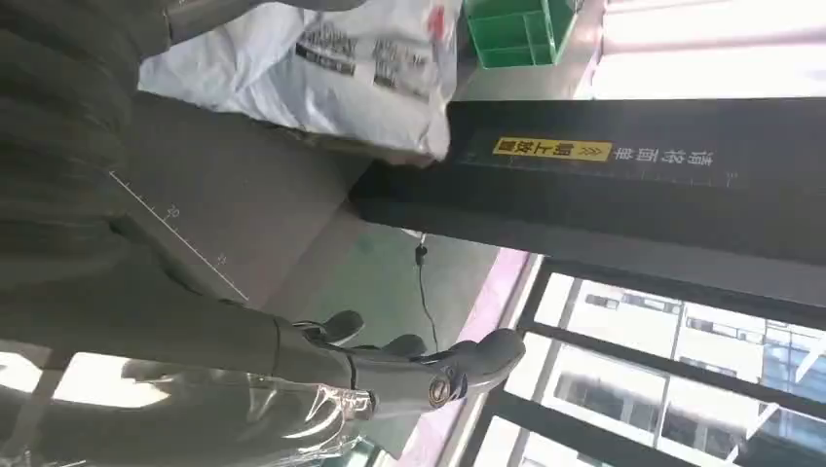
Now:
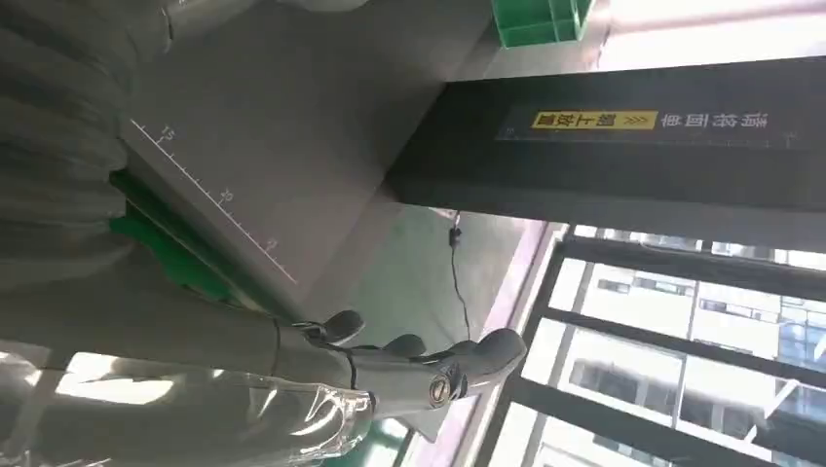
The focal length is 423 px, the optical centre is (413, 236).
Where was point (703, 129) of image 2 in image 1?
[652, 164]
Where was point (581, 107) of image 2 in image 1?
[541, 135]
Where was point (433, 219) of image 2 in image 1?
[400, 237]
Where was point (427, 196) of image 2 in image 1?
[388, 216]
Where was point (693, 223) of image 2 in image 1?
[636, 257]
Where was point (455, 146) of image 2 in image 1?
[418, 167]
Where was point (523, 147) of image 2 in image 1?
[482, 172]
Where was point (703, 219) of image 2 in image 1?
[646, 254]
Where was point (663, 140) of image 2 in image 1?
[614, 172]
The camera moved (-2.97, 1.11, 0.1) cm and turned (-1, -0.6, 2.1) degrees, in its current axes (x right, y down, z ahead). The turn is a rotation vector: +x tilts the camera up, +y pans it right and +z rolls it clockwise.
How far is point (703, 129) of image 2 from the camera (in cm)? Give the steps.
In image 1: (652, 164)
Lens distortion: small
With the camera's turn undone = (652, 164) rotated by (1, 0.6, -2.1) degrees = (656, 147)
Parallax in x = 656 − 703 = -47 px
Pixels from centre = 656 − 413 = 243 px
Depth = (focal length × move right − pixels from centre × move ahead) / parallax = (423 × (-2.97) − 243 × 0.1) / (-47) = (-1256.31 − 24.3) / (-47) = -1280.61 / (-47) = 27.2 cm
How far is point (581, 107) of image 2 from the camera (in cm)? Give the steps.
In image 1: (541, 135)
Lens distortion: small
With the camera's turn undone = (541, 135) rotated by (1, 0.6, -2.1) degrees = (542, 122)
Parallax in x = 542 − 581 = -39 px
Pixels from centre = 542 − 413 = 129 px
Depth = (focal length × move right − pixels from centre × move ahead) / parallax = (423 × (-2.97) − 129 × 0.1) / (-39) = (-1256.31 − 12.9) / (-39) = -1269.21 / (-39) = 32.5 cm
